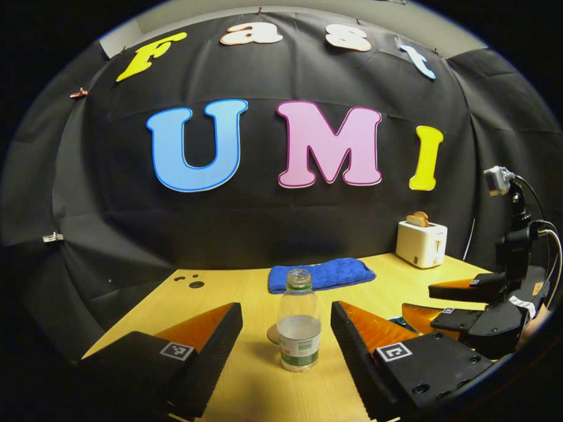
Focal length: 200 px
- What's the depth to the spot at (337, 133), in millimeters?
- Around 547 mm.
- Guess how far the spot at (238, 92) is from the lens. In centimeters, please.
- Depth: 49.2 cm.
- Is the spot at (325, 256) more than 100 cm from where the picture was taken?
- No.
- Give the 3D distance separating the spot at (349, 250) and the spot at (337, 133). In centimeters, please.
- Roughly 47.5 cm in a straight line.
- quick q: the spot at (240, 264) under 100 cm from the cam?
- Yes.
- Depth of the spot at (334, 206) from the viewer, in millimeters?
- The depth is 620 mm.
